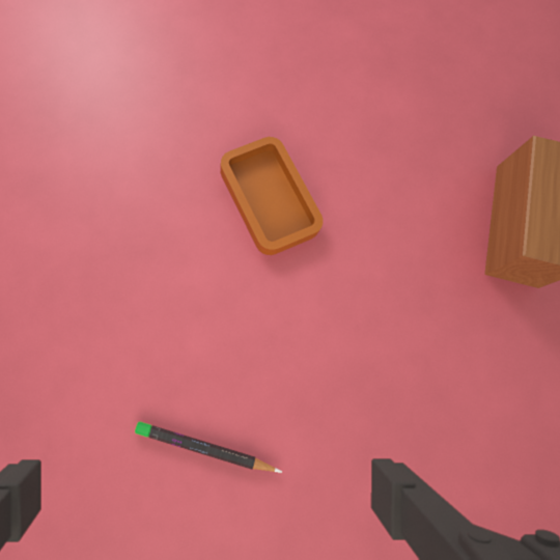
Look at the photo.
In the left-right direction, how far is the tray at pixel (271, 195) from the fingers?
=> Right 6.2 cm
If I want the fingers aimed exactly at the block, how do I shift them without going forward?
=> Right 27.6 cm, then up 11.4 cm
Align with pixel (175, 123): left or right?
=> Left
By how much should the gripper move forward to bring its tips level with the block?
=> About 23.9 cm
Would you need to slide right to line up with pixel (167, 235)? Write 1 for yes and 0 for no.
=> 0
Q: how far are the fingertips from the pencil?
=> About 24.0 cm
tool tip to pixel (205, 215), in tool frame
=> Left 0.1 cm, then up 12.0 cm, then forward 29.9 cm
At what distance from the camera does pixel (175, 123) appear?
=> About 47.1 cm
